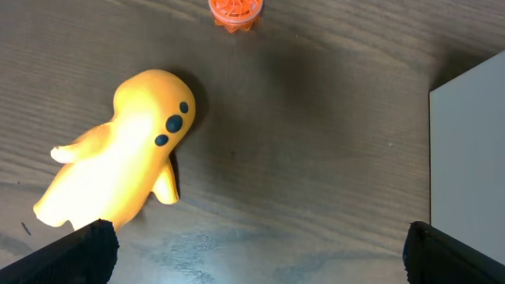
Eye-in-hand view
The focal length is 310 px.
Suppose you drive the end effector forward by 0.2 meters. Would you still come up short of the small orange toy?
Yes
To get my fingers lined up with the small orange toy, which way and how far do I move sideways?
Left: 0.020 meters
